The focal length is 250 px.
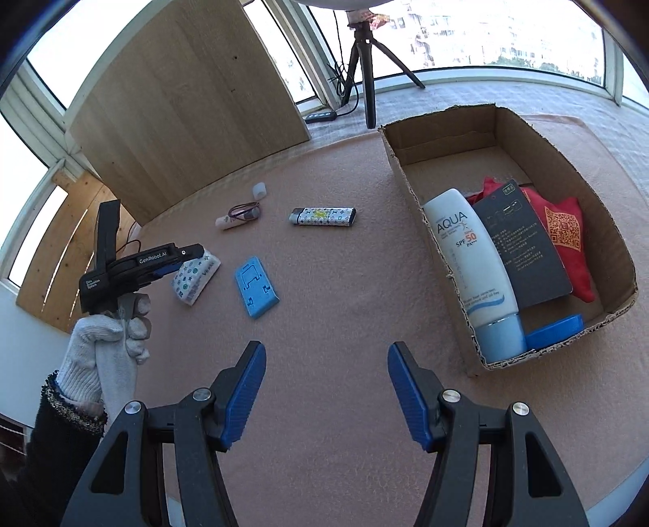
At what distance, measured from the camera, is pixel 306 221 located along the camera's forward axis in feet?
0.953

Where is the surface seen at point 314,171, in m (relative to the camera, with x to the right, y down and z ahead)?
(-0.016, -0.164, 0.346)

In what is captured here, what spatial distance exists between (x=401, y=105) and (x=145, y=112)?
1.698 ft

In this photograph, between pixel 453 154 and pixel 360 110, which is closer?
pixel 453 154

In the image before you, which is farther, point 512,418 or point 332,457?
point 332,457

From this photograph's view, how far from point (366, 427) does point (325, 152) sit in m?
0.373

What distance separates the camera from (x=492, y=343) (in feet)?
0.449

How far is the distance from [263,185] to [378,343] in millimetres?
295

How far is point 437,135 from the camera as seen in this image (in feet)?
0.791

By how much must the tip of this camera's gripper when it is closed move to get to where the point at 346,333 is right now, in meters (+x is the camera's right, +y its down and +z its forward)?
(0.018, 0.009, 0.090)

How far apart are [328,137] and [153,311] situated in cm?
43.3

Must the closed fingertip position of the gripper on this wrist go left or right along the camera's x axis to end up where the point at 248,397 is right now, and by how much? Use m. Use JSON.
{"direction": "left", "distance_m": 0.031}

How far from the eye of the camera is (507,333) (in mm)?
133

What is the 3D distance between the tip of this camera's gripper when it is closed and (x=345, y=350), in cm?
8.8

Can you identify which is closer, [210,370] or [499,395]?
[499,395]

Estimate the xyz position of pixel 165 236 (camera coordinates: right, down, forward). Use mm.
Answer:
(-354, -100, 466)

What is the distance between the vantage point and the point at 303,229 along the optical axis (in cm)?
29.8

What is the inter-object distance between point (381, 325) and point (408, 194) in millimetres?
117

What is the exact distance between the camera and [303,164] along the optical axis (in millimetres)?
365

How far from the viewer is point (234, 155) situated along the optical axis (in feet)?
1.413

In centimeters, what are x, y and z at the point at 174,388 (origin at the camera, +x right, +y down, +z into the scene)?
(-20.1, 14.2, 26.8)

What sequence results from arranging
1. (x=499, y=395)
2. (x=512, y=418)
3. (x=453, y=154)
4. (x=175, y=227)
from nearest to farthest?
(x=512, y=418)
(x=499, y=395)
(x=453, y=154)
(x=175, y=227)

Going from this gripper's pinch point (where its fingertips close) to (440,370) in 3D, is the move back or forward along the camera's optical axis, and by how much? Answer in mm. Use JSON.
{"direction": "forward", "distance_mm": 45}

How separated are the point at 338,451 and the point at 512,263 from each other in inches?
7.96

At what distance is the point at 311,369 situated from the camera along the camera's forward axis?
0.707 ft

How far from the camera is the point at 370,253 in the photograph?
0.246 meters

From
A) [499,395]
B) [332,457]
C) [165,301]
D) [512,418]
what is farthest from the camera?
[165,301]
